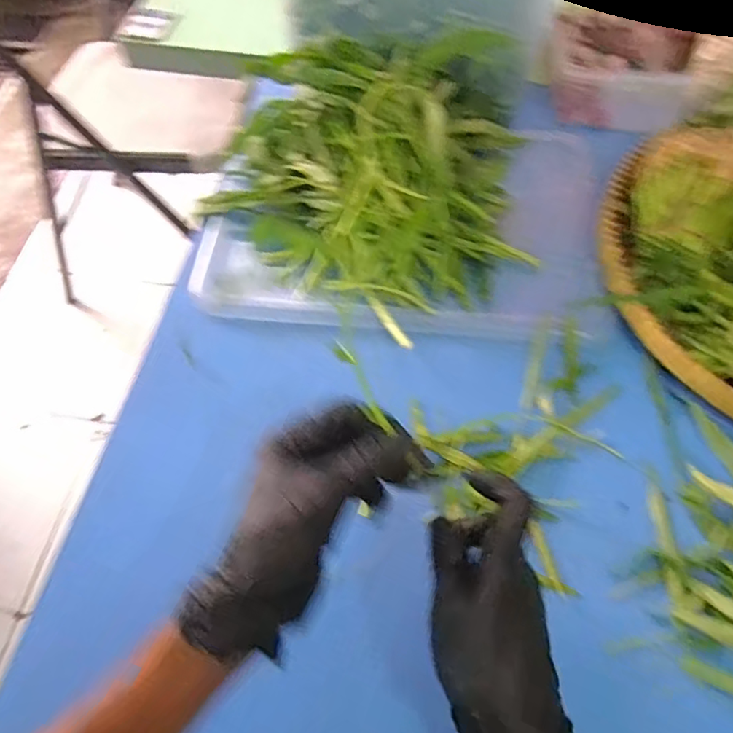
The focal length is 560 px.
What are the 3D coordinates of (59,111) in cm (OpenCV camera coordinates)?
(-54.3, -45.1, 99.6)

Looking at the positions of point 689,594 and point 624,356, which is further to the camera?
point 624,356

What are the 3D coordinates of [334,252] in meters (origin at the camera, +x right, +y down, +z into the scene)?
(-0.029, -0.102, 0.505)

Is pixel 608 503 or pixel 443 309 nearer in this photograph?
pixel 608 503

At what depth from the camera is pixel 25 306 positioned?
1368 mm

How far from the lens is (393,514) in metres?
0.421

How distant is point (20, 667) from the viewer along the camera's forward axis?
38.0 centimetres

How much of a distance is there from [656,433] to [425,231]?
0.257m

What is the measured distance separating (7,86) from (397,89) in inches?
71.09

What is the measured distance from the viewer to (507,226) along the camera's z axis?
55.5 centimetres

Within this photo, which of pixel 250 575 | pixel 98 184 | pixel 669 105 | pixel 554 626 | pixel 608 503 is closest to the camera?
pixel 250 575

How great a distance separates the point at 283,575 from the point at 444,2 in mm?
590

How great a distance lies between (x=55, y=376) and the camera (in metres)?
1.344

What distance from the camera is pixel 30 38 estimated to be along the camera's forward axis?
1.848m

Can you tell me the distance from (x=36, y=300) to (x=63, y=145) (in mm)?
506

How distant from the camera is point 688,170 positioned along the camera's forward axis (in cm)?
51.7

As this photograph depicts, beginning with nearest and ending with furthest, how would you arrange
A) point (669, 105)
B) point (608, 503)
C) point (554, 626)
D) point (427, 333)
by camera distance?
point (554, 626), point (608, 503), point (427, 333), point (669, 105)

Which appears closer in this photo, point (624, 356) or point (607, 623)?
point (607, 623)

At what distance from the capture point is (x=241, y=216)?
0.542 meters

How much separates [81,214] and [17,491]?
628mm

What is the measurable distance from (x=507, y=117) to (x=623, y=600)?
49.1 centimetres

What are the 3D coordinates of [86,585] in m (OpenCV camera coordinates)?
(-0.207, 0.162, 0.416)

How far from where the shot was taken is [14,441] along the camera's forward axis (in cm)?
126.1
